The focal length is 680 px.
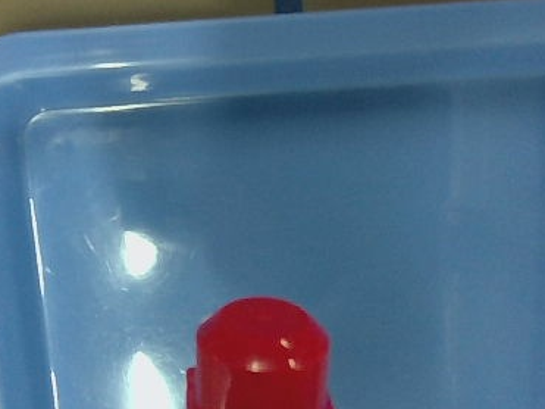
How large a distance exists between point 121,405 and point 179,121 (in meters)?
0.11

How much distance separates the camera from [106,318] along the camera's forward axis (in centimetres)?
25.3

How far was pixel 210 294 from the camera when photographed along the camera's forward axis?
257 mm

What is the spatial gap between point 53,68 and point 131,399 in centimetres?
12.9

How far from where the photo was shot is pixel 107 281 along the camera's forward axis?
25.1cm

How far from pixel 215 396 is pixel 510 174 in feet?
0.55

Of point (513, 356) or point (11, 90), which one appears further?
point (513, 356)

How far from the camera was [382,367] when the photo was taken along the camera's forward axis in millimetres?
270

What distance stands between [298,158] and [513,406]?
13.1 centimetres

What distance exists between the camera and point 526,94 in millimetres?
255

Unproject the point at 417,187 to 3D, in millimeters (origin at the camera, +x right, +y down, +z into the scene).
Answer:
(53, -6, 258)

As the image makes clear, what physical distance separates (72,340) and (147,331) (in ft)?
0.10

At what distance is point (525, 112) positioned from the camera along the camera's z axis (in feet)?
0.84

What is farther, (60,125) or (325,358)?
(60,125)

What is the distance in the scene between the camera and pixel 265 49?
0.712 ft

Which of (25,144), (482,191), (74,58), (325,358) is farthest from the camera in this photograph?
(482,191)

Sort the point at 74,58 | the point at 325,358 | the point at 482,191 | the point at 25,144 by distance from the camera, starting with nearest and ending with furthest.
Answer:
the point at 325,358
the point at 74,58
the point at 25,144
the point at 482,191

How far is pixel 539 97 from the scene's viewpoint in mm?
255

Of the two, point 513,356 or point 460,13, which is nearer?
point 460,13

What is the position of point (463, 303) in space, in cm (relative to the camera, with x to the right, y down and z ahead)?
(7.2, 3.8, 26.7)

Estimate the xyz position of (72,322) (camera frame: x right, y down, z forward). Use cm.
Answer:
(-7.6, 4.5, 25.2)

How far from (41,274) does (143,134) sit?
2.55 inches

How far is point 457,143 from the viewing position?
25.6 cm
